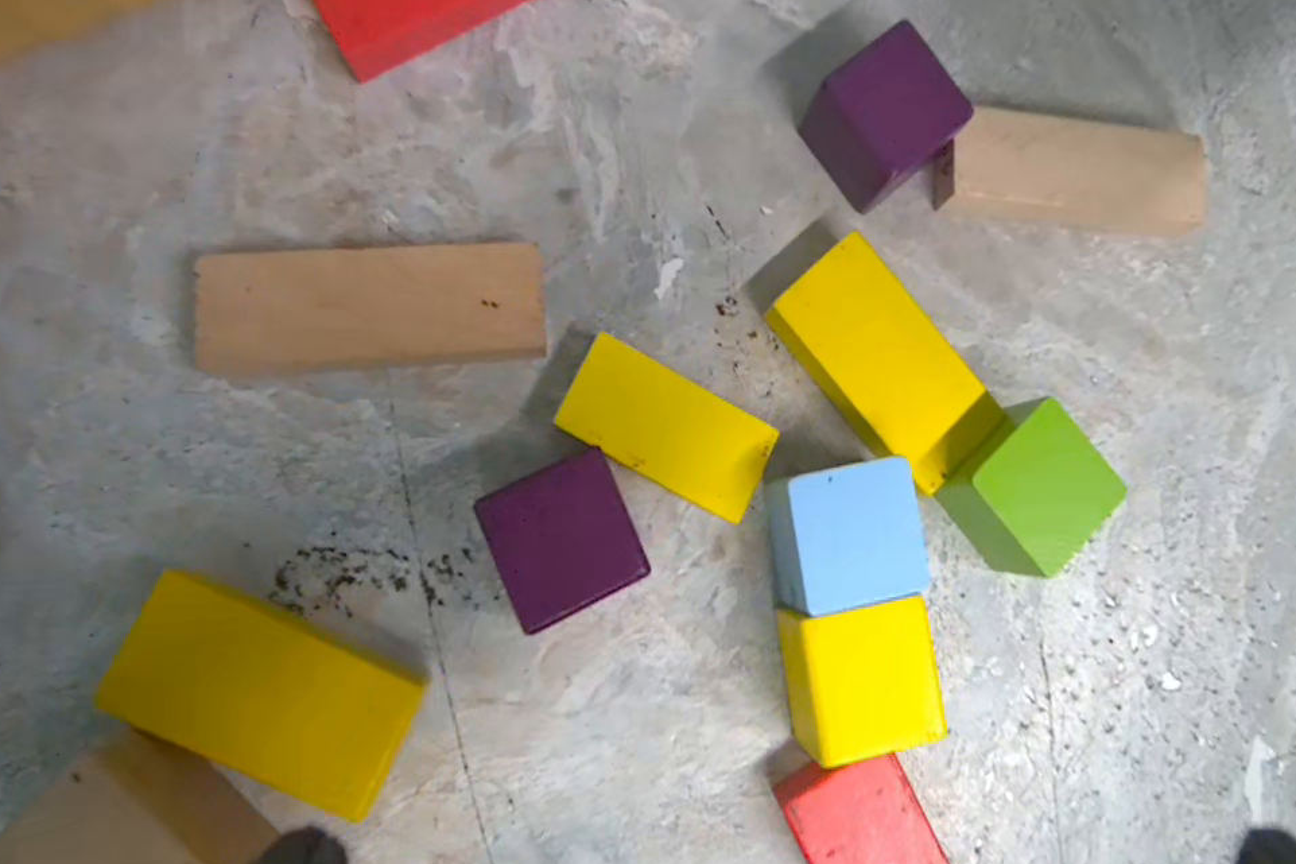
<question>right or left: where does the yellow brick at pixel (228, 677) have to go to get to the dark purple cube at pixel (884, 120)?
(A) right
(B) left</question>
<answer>(A)</answer>
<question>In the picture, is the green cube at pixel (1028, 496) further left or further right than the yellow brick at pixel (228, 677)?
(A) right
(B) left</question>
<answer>(A)</answer>
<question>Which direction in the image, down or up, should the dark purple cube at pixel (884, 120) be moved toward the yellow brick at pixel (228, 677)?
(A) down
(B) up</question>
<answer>(A)</answer>
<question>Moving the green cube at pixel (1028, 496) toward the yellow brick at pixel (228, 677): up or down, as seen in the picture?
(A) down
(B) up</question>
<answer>(A)</answer>
